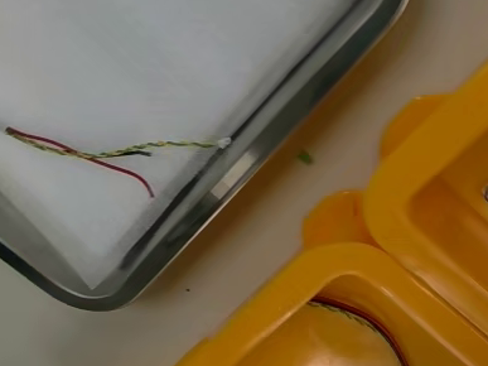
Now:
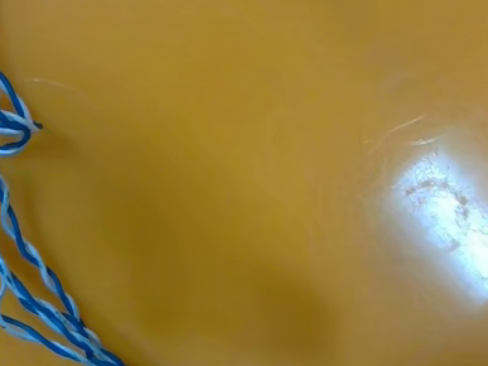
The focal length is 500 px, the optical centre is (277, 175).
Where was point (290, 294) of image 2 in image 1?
out of view
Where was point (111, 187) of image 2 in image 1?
out of view
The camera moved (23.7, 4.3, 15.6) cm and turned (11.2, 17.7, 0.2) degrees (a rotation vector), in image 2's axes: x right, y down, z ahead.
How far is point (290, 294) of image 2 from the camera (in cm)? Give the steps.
Match in image 1: out of view, so can't triangulate
Depth ≈ 12.2 cm
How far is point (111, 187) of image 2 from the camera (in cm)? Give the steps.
Match in image 1: out of view, so can't triangulate
Depth ≈ 11.1 cm
